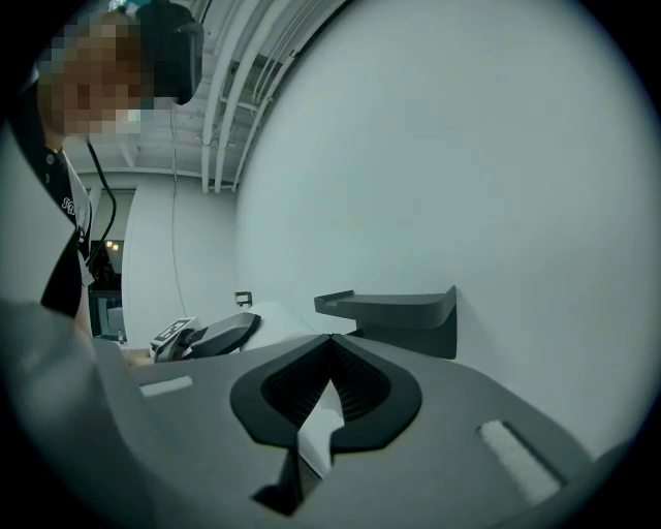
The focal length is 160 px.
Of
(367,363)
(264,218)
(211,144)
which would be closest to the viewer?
(367,363)

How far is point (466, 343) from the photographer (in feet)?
0.449

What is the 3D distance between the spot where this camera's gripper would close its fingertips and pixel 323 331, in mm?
274

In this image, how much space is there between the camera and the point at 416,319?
110mm

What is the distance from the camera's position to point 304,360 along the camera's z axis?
0.076 meters

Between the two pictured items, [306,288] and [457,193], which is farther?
[306,288]

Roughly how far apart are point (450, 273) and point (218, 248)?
7.266 feet

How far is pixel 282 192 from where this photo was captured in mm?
549

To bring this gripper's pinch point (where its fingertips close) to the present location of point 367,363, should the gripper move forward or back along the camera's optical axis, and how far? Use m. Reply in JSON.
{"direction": "back", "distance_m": 0.037}

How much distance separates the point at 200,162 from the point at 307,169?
2.118 m

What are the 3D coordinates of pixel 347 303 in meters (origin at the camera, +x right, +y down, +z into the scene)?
(0.017, 0.046, 0.165)

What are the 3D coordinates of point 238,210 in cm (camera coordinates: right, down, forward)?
(-114.4, -61.6, 167.7)

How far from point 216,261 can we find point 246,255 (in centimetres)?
97.2

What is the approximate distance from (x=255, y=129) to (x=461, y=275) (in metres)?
1.638

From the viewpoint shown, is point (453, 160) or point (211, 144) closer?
point (453, 160)

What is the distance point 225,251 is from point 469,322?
221.9 cm

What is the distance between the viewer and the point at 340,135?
11.88 inches

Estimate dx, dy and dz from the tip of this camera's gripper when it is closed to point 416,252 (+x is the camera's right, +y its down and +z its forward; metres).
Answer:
(0.119, -0.064, 0.086)

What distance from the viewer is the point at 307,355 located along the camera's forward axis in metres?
0.079

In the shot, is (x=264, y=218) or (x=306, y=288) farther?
(x=264, y=218)

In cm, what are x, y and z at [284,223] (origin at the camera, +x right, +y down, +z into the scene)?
(-16.6, -13.0, 52.3)

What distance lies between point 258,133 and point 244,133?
1.246 feet

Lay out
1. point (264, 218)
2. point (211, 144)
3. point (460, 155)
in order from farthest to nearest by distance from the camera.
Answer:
point (211, 144) > point (264, 218) > point (460, 155)

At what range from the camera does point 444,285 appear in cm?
16.4

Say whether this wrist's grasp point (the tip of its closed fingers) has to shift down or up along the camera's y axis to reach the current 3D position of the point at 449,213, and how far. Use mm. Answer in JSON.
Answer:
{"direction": "up", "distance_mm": 110}

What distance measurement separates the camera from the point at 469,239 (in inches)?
5.56

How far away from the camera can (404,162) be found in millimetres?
197
